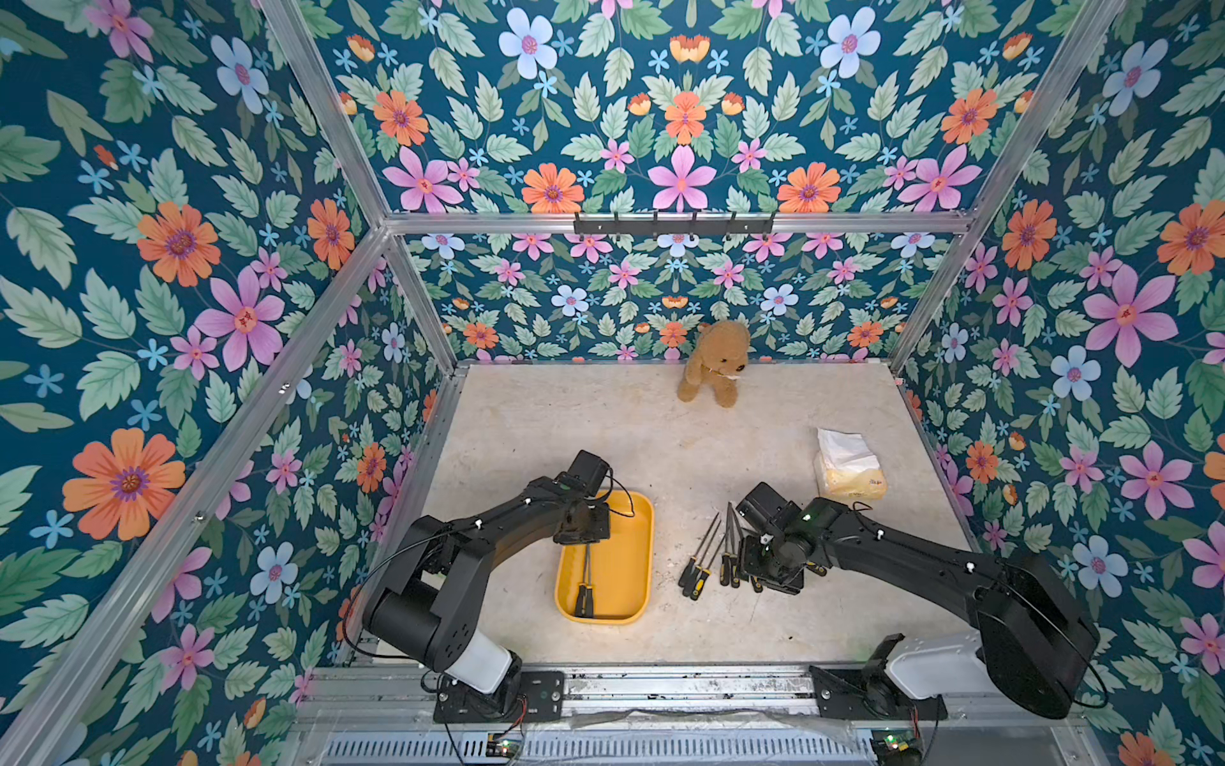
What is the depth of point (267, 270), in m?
0.695
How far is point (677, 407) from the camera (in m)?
1.141
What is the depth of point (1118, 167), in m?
0.681
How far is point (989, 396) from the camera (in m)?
0.942
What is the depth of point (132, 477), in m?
0.515
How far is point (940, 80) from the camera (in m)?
0.772
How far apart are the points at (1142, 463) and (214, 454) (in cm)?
123.8
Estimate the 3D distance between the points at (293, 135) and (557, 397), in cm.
67.5
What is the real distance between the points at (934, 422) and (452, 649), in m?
1.119
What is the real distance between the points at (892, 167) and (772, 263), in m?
0.281
